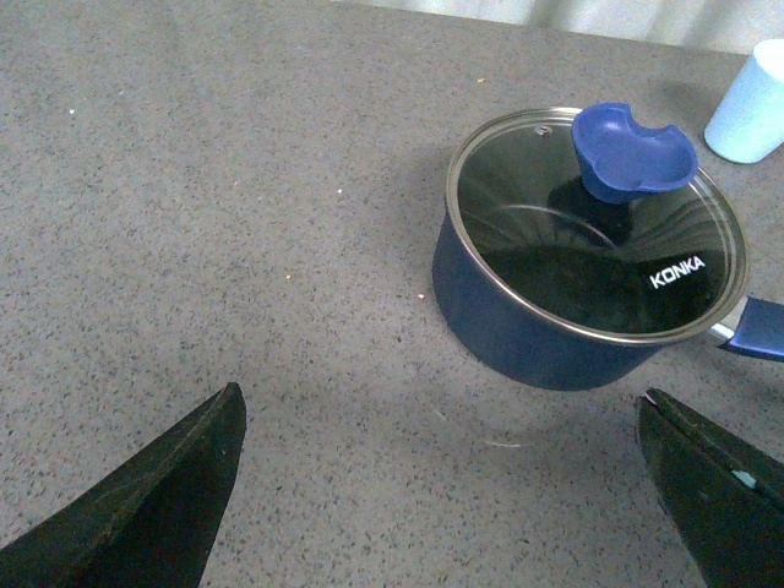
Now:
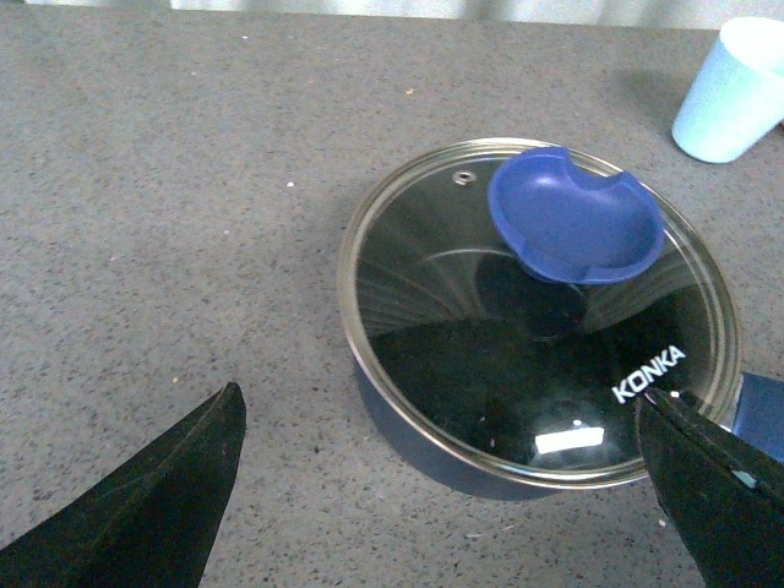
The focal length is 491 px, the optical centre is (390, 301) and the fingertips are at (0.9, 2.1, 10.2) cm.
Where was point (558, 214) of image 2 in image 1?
[620, 149]
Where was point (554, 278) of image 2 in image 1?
[616, 188]
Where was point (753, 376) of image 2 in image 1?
[756, 299]
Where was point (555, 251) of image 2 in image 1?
[617, 172]
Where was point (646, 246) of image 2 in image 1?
[683, 172]
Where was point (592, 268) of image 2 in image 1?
[644, 182]
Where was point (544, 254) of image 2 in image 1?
[609, 172]
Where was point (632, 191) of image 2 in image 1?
[676, 138]
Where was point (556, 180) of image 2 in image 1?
[620, 127]
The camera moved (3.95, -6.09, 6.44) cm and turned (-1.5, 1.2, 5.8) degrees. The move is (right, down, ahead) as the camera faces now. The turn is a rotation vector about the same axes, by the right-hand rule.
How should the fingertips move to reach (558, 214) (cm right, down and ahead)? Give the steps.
Same point in image 1: (620, 149)
Lens distortion: small
Without the rotation = (620, 149) rotated by (1.5, -1.2, -5.8) degrees = (593, 114)
Shift in y = 114 − 214 = -100 px
Pixels from centre = 114 − 301 = -187 px
Depth = (focal length × move down − pixels from centre × move ahead) ÷ shift = (491 × (-6.09) − (-187) × 6.44) ÷ (-100) = (-2990.19 − (-1204.28)) ÷ (-100) = -1785.91 ÷ (-100) = 17.9 cm
Right of the camera = (x − centre x) × depth ÷ focal length = (558 − 390) × 17.9 ÷ 491 = 6.1 cm
Down from the camera = (y − centre y) × depth ÷ focal length = (214 − 301) × 17.9 ÷ 491 = -3.2 cm
From the fingertips = (right, down, depth) − fingertips = (6.1, -3.2, 17.9) − (0.9, 2.1, 10.2) = (5.2, -5.3, 7.7) cm
Would closing now pinch that exact spot? no
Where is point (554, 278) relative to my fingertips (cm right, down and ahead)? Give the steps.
Same point in image 1: (616, 188)
Lens distortion: small
Without the rotation = (616, 188) rotated by (1.5, -1.2, -5.8) degrees = (592, 154)
Shift in y = 154 − 278 = -124 px
Pixels from centre = 154 − 301 = -147 px
Depth = (focal length × move down − pixels from centre × move ahead) ÷ shift = (491 × (-6.09) − (-147) × 6.44) ÷ (-124) = (-2990.19 − (-946.68)) ÷ (-124) = -2043.51 ÷ (-124) = 16.5 cm
Right of the camera = (x − centre x) × depth ÷ focal length = (554 − 390) × 16.5 ÷ 491 = 5.5 cm
Down from the camera = (y − centre y) × depth ÷ focal length = (278 − 301) × 16.5 ÷ 491 = -0.8 cm
From the fingertips = (right, down, depth) − fingertips = (5.5, -0.8, 16.5) − (0.9, 2.1, 10.2) = (4.6, -2.9, 6.3) cm
Would closing now pinch that exact spot? no
